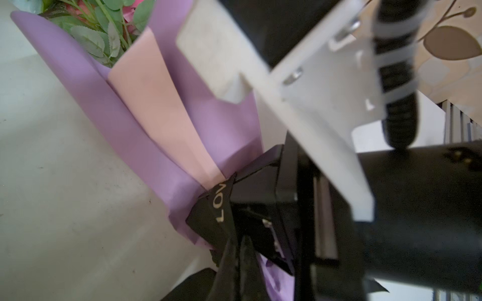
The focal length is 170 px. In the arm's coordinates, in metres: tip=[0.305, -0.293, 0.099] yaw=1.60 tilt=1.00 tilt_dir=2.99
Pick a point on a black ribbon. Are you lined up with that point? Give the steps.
Black ribbon: pixel (219, 208)
Where the gripper would land, going straight down: (216, 249)
Gap right in the image: about -0.012 m
Gap up in the image: about 0.018 m
Image right, in the arm's axes = (cos(yaw), sin(yaw)) = (cos(1.60), sin(1.60)) = (-0.029, 1.000)
Image up, in the arm's axes = (-sin(yaw), cos(yaw)) = (-1.000, -0.029)
Move = gap right * image right + gap up * image up = -0.012 * (-0.029, 1.000) + 0.018 * (-1.000, -0.029) = (-0.018, -0.013) m
Target = tip + move = (0.305, -0.293) + (-0.018, -0.013) = (0.287, -0.306) m
Length of the move = sqrt((-0.018)^2 + (-0.013)^2) = 0.022 m
Lined up (within 0.02 m)? 0.022 >= 0.02, so no
